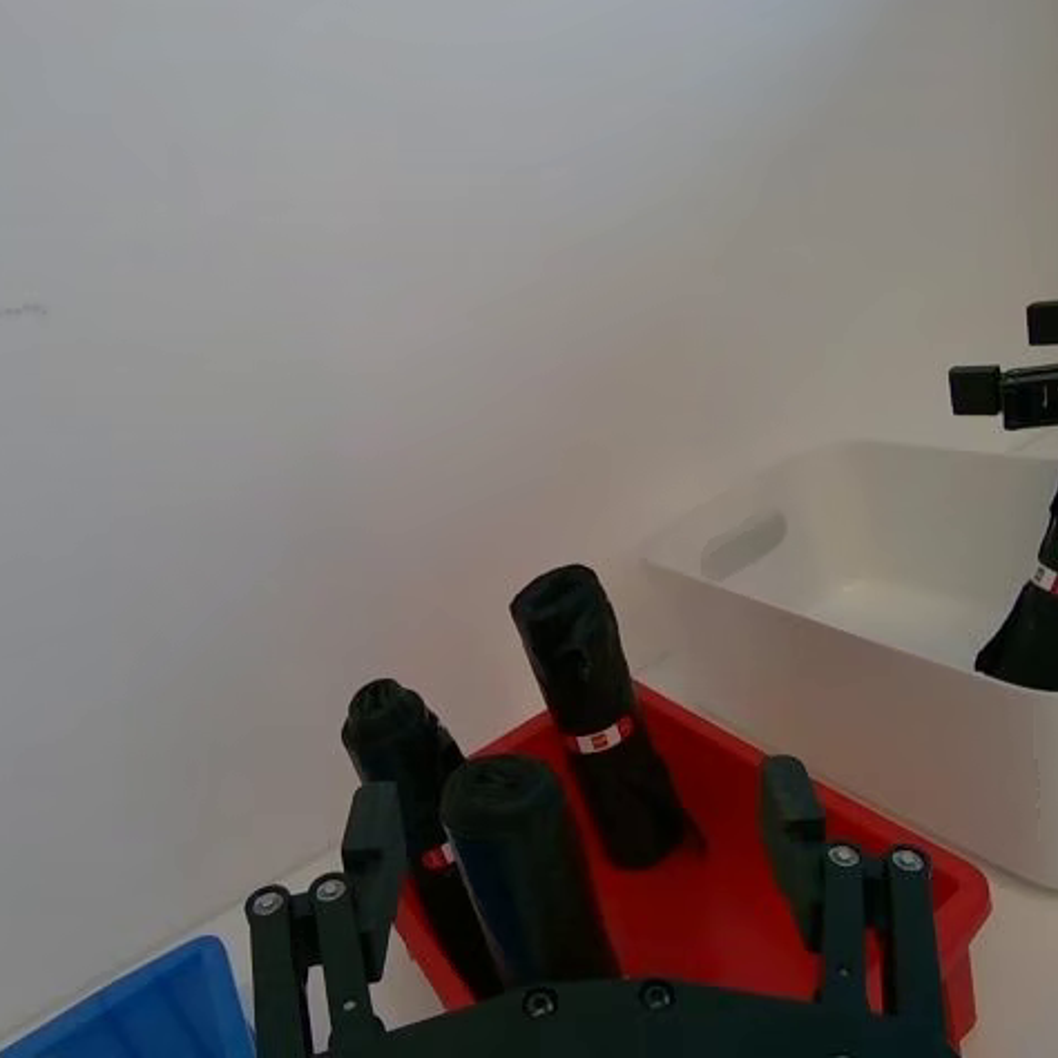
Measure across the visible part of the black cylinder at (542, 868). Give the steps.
Actual size ≈ 3.8 cm
Edge pixels: (471, 892), (584, 855)
Size in the image = √((584 - 471)² + (892 - 855)²) = 119 px
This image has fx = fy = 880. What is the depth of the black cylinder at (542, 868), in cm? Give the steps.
Depth = focal length · actual size / size in the image = 880 · 3.8 / 119 = 28.1 cm
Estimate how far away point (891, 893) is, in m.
0.149
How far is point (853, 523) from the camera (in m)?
0.621
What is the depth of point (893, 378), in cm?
70.4
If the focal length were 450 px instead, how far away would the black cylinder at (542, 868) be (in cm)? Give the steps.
Depth = focal length · actual size / size in the image = 450 · 3.8 / 119 = 14.4 cm
